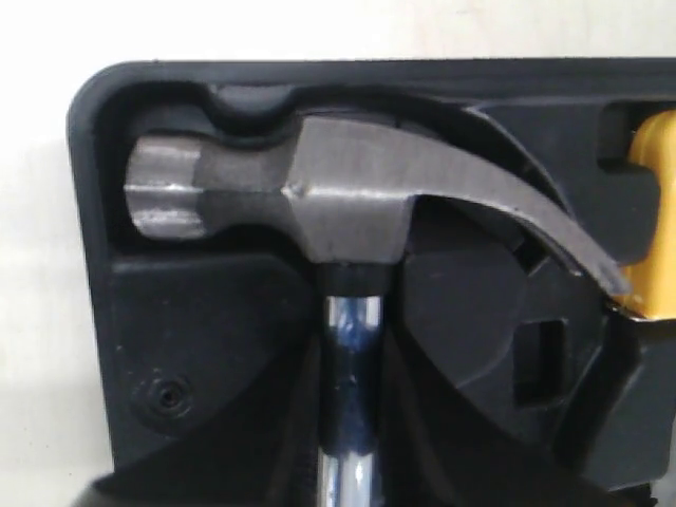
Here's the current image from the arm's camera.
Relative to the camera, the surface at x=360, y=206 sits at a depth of 4.0 in.
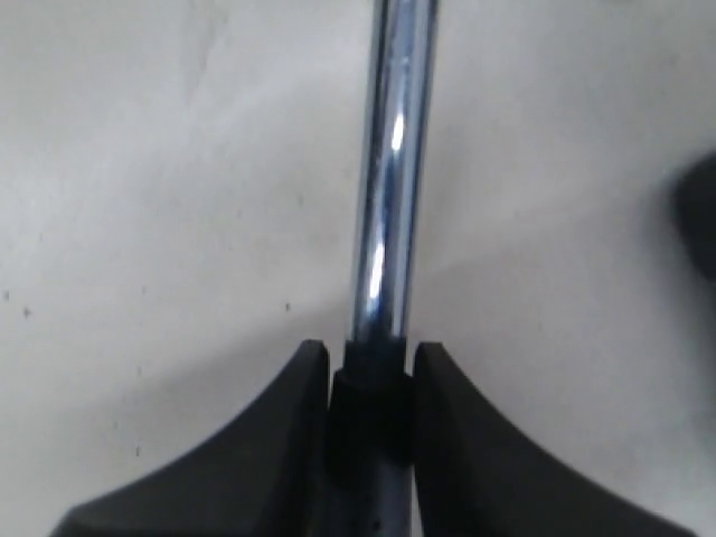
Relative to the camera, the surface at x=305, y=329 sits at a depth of 5.5 in.
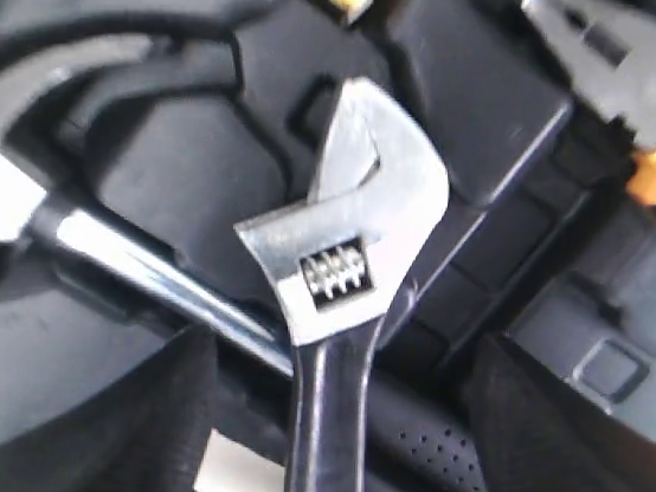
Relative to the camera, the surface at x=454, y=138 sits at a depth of 5.4 in.
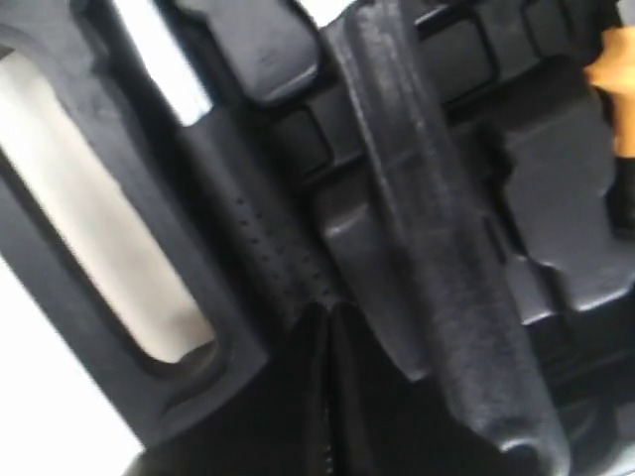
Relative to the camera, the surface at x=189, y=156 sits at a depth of 4.8 in.
